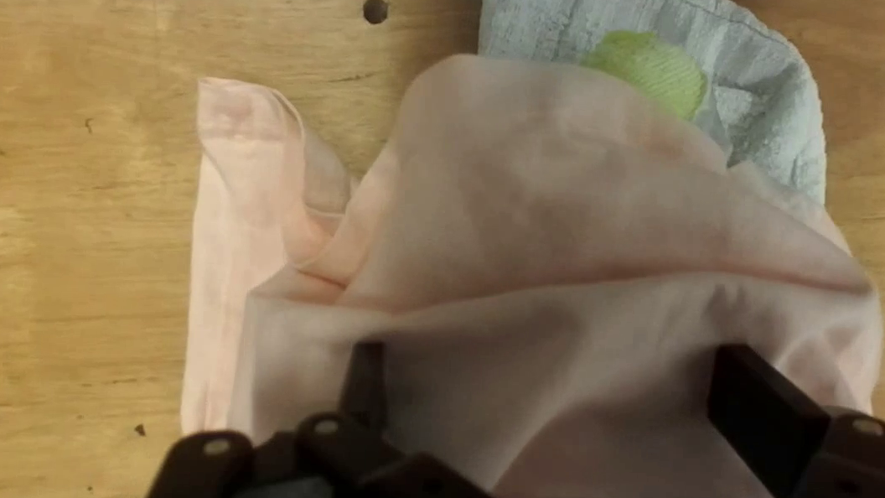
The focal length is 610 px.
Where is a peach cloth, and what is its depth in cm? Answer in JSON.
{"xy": [552, 251], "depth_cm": 15.8}
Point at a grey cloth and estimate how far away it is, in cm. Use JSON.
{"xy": [549, 16], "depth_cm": 23.4}
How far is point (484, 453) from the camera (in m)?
0.14
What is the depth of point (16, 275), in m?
0.22
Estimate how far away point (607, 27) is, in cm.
23.6
